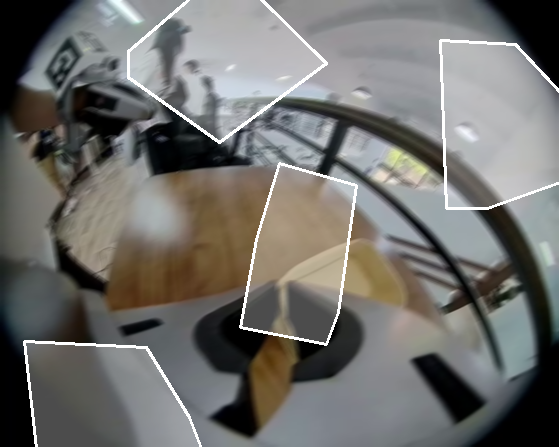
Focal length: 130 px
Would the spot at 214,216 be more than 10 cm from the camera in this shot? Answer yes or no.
yes

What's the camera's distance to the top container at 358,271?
About 17.5 cm from the camera.

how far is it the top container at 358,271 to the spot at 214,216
Roughly 27.9 cm in a straight line.

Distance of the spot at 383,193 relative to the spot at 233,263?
About 52.9 cm apart.

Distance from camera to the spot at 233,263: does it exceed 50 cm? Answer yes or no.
no

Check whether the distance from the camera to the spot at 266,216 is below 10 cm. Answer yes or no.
no

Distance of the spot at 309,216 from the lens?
Roughly 30.9 cm.

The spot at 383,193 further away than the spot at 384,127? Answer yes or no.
yes

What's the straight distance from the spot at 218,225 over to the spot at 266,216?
roughly 10.0 cm

